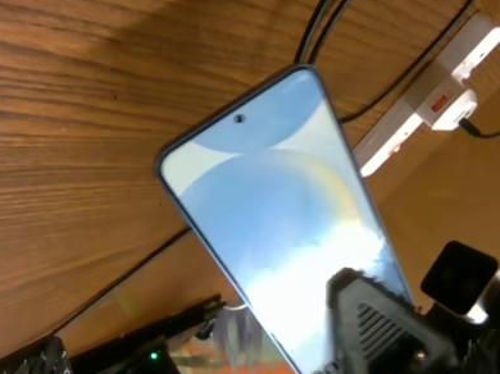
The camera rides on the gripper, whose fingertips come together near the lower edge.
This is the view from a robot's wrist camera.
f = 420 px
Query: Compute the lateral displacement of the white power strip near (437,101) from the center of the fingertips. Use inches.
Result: 6.2 in right
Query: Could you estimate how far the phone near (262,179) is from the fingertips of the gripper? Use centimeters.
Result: 8.9 cm
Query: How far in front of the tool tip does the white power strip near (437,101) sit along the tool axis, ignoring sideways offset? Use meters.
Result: 0.342 m
